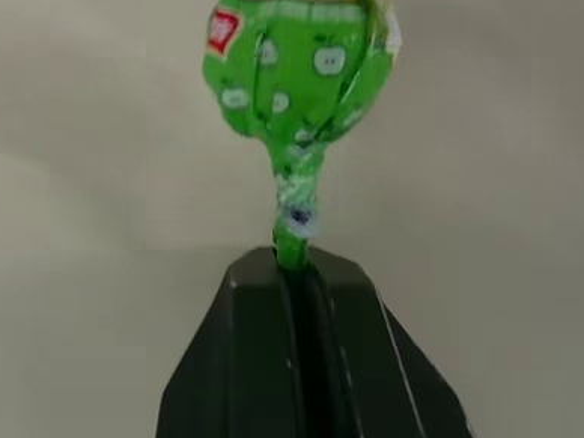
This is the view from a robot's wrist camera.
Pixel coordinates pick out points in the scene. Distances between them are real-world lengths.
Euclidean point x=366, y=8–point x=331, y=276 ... 4 cm
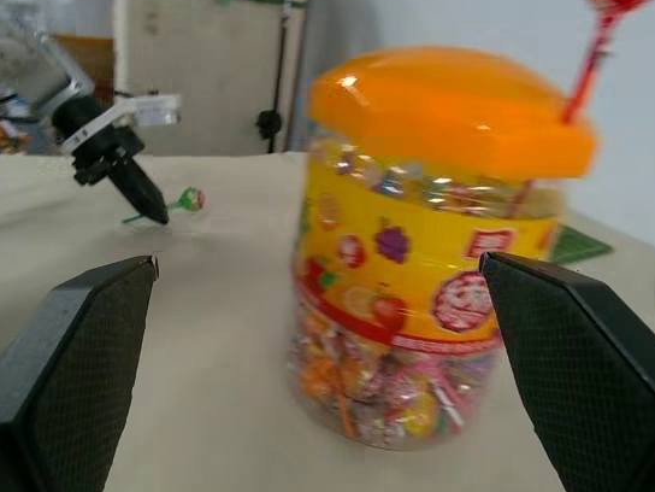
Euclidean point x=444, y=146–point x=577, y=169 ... 7 cm
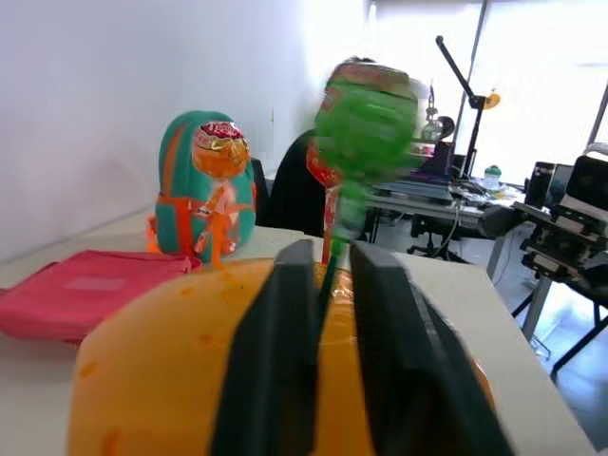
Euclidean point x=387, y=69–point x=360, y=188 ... 4 cm
